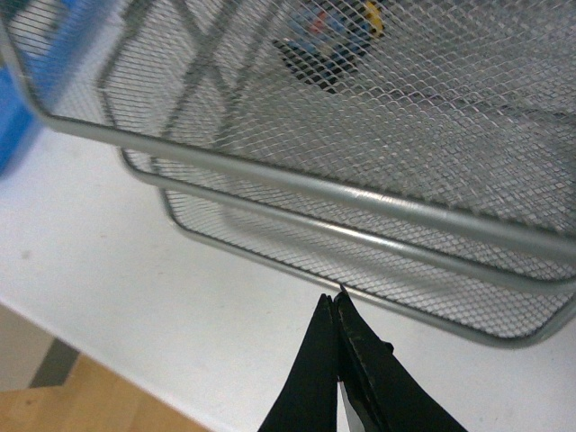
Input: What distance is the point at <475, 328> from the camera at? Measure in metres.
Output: 0.205
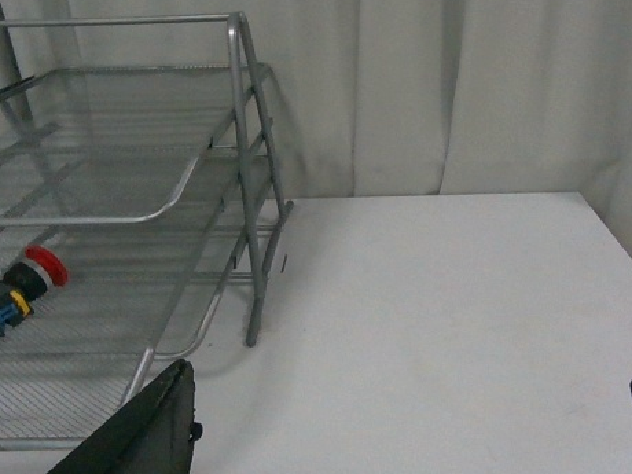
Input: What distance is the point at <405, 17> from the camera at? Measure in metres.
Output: 0.621
